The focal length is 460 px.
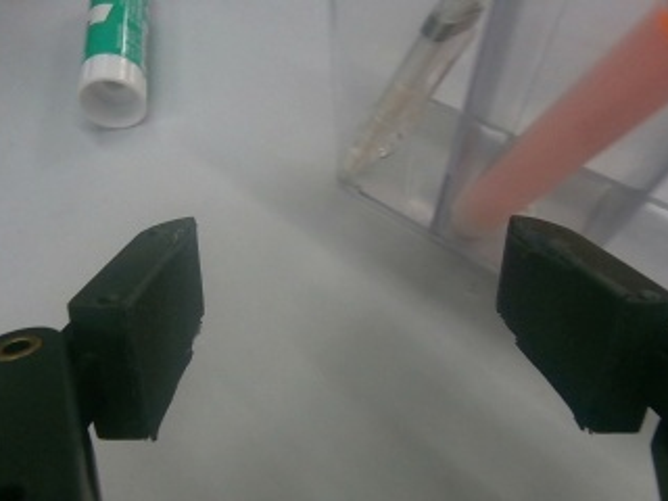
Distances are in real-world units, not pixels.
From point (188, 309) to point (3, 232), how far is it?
0.113 meters

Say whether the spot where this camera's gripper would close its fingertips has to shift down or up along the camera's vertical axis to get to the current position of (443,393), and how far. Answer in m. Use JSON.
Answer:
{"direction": "down", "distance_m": 0.033}

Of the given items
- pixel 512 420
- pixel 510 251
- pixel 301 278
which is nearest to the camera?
pixel 510 251

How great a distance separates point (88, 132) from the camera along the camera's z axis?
18.3 centimetres

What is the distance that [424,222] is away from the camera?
0.493ft

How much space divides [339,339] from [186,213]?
0.071 meters

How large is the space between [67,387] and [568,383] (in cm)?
8.1

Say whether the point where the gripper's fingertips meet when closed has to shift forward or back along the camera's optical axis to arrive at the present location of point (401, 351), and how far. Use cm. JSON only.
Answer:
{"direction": "forward", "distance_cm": 2.0}

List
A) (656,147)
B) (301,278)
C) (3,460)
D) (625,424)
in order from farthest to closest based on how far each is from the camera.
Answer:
1. (656,147)
2. (301,278)
3. (625,424)
4. (3,460)

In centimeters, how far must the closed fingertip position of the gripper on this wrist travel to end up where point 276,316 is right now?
3.8

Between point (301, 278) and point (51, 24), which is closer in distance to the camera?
point (301, 278)

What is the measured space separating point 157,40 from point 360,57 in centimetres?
9.8

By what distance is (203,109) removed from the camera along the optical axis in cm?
18.7

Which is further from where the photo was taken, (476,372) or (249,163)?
(249,163)

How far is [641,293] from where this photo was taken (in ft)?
0.231

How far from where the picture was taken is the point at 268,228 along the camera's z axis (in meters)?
0.156

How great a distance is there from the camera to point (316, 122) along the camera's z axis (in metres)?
0.182

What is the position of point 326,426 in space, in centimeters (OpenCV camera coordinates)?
(-0.2, 4.8, 12.2)

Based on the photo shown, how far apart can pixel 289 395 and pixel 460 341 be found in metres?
0.052

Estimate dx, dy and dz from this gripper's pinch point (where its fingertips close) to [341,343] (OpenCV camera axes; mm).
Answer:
(-3, 21, 22)

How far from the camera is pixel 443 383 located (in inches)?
5.04

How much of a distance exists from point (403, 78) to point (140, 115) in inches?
4.26

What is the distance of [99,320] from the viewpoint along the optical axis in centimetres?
6.6

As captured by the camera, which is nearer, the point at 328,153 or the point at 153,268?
the point at 153,268

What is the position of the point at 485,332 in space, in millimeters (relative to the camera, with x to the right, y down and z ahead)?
(44, 24, 135)

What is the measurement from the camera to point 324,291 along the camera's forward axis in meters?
0.143

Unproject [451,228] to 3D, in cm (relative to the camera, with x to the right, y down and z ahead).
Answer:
(3.7, -0.7, 14.3)
